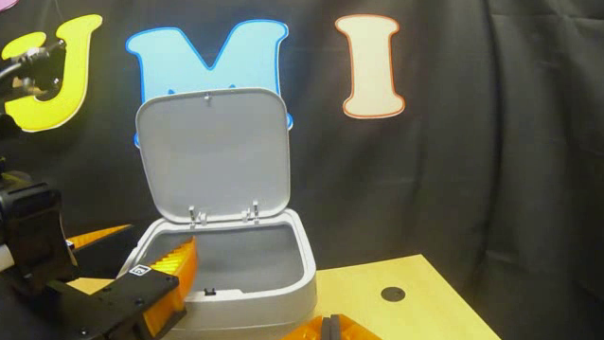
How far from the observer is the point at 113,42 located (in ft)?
1.712

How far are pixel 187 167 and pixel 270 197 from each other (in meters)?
0.125

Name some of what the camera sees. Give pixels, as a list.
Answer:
- bin [230, 286]

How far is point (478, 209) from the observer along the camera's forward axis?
2.569 feet

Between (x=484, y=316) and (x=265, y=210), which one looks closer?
(x=265, y=210)

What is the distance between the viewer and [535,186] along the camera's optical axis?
1.998 ft

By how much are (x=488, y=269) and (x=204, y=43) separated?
1.029 metres

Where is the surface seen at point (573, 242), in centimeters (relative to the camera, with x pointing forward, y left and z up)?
(49.7, -66.5, -19.3)

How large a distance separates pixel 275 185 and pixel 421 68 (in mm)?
538

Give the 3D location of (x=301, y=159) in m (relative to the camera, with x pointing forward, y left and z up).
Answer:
(0.680, 0.001, 0.027)

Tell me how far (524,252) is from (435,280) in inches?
11.74

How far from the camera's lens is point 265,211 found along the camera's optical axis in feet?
1.399

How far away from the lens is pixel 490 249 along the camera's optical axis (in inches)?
29.47

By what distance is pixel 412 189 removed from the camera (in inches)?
30.07

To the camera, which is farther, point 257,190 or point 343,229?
point 343,229

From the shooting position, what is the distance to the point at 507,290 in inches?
26.36

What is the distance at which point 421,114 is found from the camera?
71.9cm
